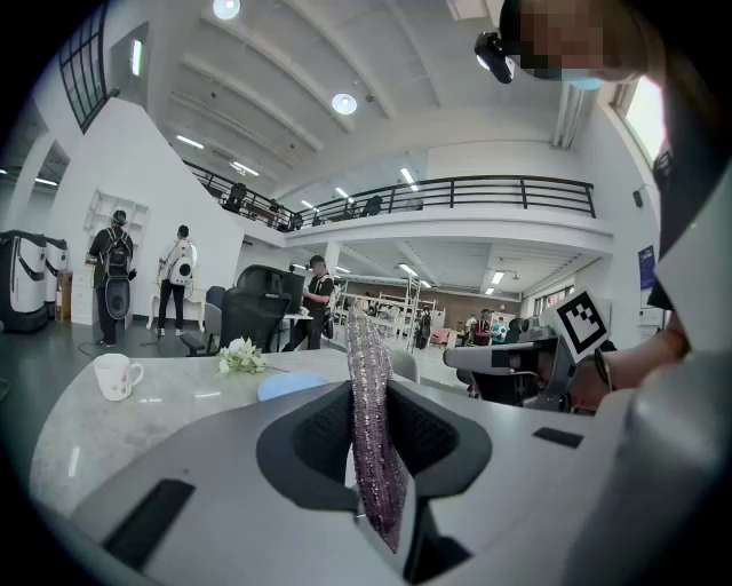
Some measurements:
> What's the distance from my viewpoint to the plate at [293, 385]? I need it in cm. Answer in JSON.
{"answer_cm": 53.6}
> Is it the case that the scrubber at [372, 418] lies farther from the camera than point [340, 351]? Answer in JSON.
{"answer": false}
> Point [304, 230] or point [436, 400], farther from camera? Answer in JSON.
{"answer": "point [304, 230]"}
> I want to know how far point [267, 288] is from the camera. I need it in cm. Answer in JSON.
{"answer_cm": 94.3}
> Between the plate at [293, 385] and the scrubber at [372, 418], what's the distance? I need it in cm. Answer in JSON.
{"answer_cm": 57.4}
> Please tell me the depth of point [249, 283] as seen from the camera. I need it in cm. Answer in JSON.
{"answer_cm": 88.3}
> Please tell me the depth of point [339, 177] as seen from the camera. I need it in cm. Answer in JSON.
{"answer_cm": 427.6}
> Is point [287, 189] less than 1000 centimetres out from the lens? Answer in JSON.
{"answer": true}
